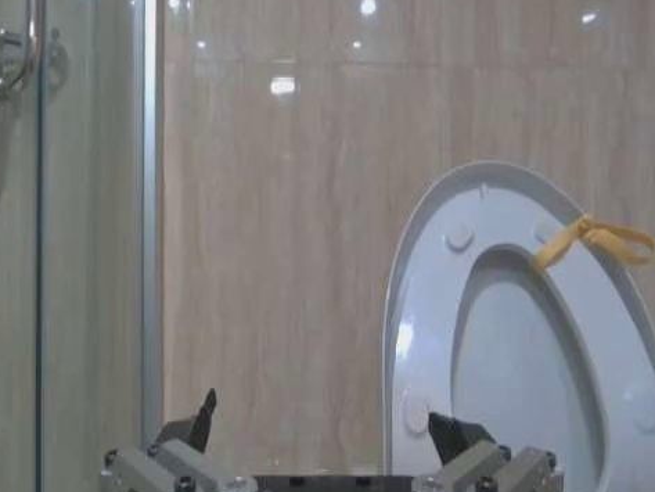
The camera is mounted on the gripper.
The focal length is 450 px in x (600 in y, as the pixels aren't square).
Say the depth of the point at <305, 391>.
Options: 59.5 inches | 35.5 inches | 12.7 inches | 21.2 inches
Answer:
35.5 inches
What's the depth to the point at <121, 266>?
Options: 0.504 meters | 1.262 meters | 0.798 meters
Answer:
0.798 meters
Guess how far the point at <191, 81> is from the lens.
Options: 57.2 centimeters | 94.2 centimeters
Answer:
94.2 centimeters
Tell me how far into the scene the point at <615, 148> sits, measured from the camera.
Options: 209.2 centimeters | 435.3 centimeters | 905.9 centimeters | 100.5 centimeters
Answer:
100.5 centimeters
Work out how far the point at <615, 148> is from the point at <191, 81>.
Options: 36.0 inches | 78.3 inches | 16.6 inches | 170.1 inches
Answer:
36.0 inches
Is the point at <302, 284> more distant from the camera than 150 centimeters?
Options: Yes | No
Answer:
No
